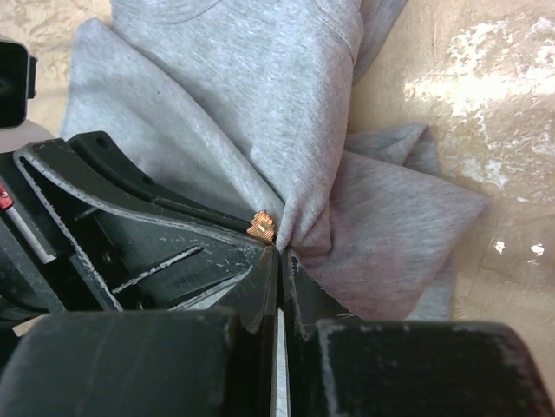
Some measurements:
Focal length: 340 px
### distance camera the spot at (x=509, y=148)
approx. 0.158 m

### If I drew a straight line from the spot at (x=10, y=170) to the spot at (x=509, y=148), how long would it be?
approx. 0.226 m

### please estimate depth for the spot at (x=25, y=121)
approx. 0.185 m

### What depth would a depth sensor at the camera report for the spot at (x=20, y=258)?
approx. 0.151 m

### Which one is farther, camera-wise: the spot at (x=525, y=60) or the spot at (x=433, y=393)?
the spot at (x=525, y=60)

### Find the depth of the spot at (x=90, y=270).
approx. 0.159 m

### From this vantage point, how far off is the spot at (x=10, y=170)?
approx. 0.147 m

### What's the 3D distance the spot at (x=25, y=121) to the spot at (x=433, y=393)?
approx. 0.230 m

